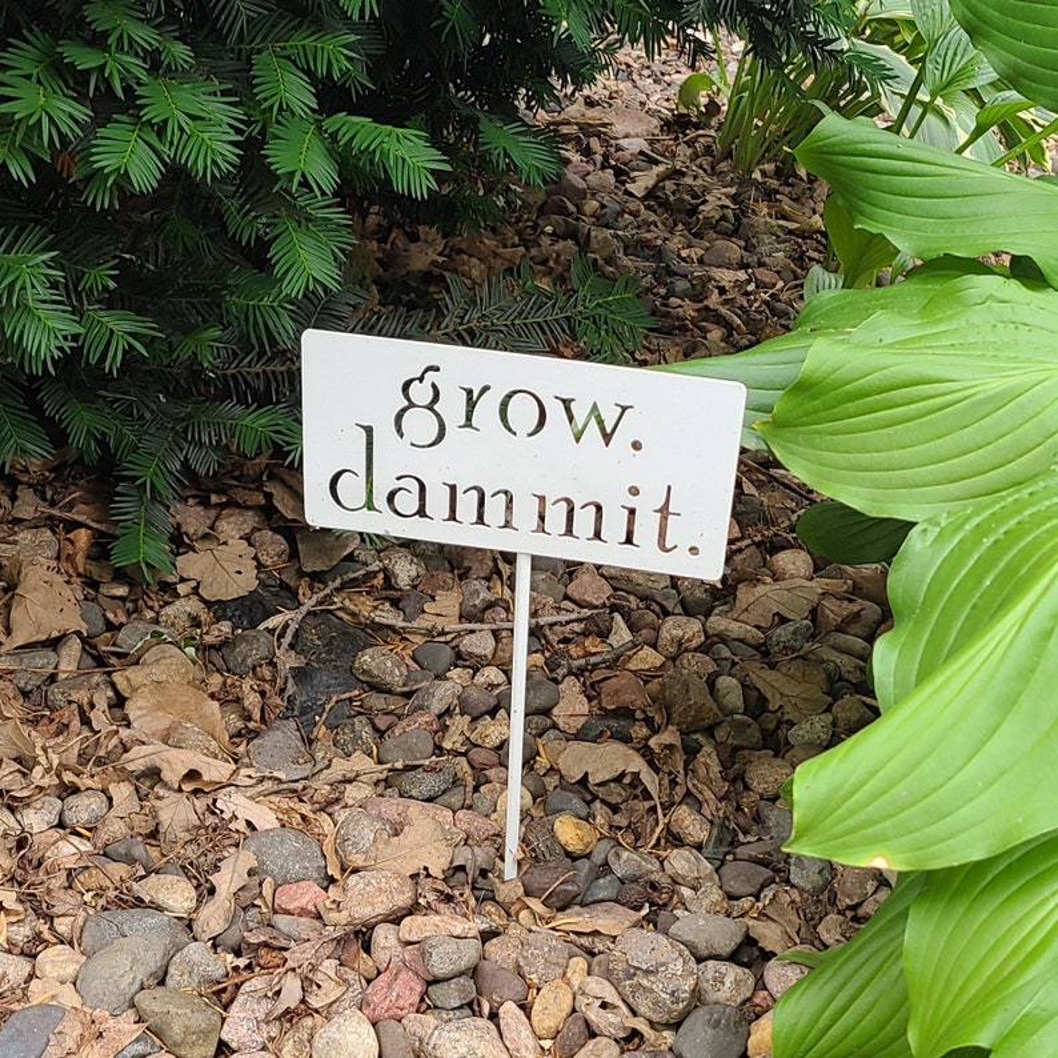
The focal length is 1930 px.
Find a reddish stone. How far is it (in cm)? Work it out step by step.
Location: (393, 993)
Edge pixels: (367, 1017), (416, 973)
Apparent span = √((416 - 367)² + (1017 - 973)²) = 66 px
Actual span ≈ 3.8 cm
Depth = focal length · actual span / apparent span = 1930 · 3.8 / 66 = 111.1 cm
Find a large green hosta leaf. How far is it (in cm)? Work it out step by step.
Location: (812, 325)
Edge pixels: (657, 368), (977, 264)
Apparent span = √((977 - 657)² + (368 - 264)²) = 336 px
Actual span ≈ 20.1 cm
Depth = focal length · actual span / apparent span = 1930 · 20.1 / 336 = 115.5 cm
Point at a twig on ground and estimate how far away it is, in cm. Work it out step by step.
Location: (487, 624)
Edge pixels: (375, 624), (601, 610)
Apparent span = √((601 - 375)² + (624 - 610)²) = 226 px
Actual span ≈ 16.3 cm
Depth = focal length · actual span / apparent span = 1930 · 16.3 / 226 = 139.2 cm
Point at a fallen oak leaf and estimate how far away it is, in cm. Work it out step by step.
Location: (412, 849)
Edge pixels: (348, 861), (463, 838)
Apparent span = √((463 - 348)² + (861 - 838)²) = 117 px
Actual span ≈ 7.2 cm
Depth = focal length · actual span / apparent span = 1930 · 7.2 / 117 = 118.8 cm
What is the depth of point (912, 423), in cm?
102.5
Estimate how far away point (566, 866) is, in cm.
119.9
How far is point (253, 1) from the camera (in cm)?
116.4
